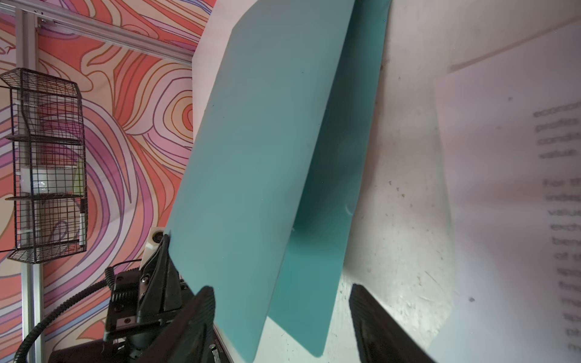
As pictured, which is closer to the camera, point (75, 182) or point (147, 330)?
point (147, 330)

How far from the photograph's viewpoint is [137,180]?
0.633m

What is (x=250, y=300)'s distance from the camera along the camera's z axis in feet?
0.402

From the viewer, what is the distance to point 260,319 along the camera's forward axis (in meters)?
0.113

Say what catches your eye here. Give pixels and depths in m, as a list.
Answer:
- files (518,188): 0.090 m

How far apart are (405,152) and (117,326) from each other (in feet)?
1.048

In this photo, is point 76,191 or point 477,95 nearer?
point 477,95

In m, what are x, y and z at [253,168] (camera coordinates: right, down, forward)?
(-0.019, -0.009, 0.155)

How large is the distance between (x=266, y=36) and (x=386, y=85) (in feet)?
0.431

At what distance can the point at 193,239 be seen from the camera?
7.70 inches

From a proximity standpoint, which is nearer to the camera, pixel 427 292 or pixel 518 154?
pixel 518 154

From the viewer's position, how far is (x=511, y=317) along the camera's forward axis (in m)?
0.092

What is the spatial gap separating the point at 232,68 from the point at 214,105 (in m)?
0.046

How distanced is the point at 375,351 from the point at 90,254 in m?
0.765

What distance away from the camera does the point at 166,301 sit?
23.7 cm

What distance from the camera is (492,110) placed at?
96mm

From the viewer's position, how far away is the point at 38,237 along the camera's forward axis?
0.491 meters

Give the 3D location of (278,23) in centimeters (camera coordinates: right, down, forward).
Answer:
(0.0, -14.1, 19.4)
